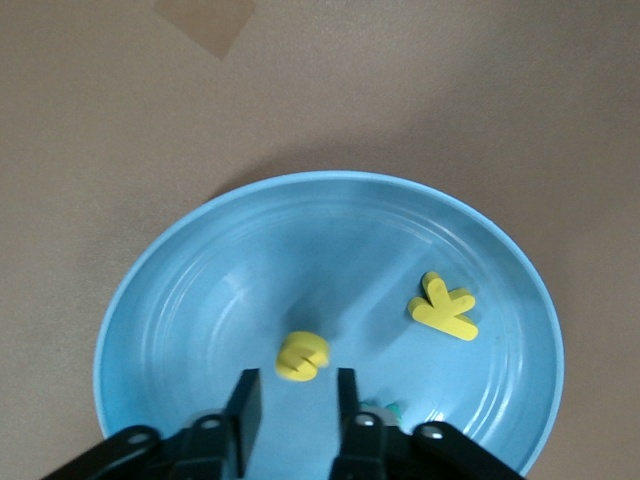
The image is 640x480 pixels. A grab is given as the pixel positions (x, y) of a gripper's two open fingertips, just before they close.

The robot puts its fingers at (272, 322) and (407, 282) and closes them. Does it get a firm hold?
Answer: No

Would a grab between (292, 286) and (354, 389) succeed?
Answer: No

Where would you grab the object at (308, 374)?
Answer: [[251, 351], [352, 353]]

